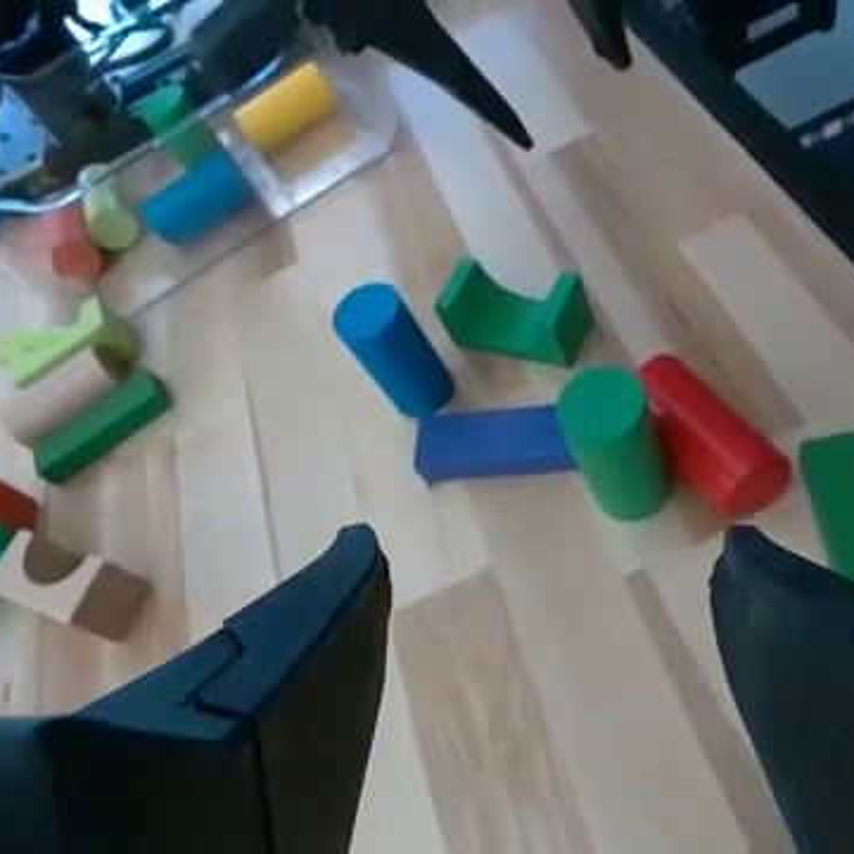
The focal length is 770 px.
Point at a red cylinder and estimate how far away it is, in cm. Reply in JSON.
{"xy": [712, 440], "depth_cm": 26.4}
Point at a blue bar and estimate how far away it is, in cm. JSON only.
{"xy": [494, 444], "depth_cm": 30.8}
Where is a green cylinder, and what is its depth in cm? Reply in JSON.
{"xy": [613, 444], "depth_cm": 24.2}
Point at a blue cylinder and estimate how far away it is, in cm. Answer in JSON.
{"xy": [394, 347], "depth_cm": 30.7}
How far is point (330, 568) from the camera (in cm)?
9.0
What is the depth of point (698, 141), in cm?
38.0
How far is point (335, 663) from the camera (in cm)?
7.7
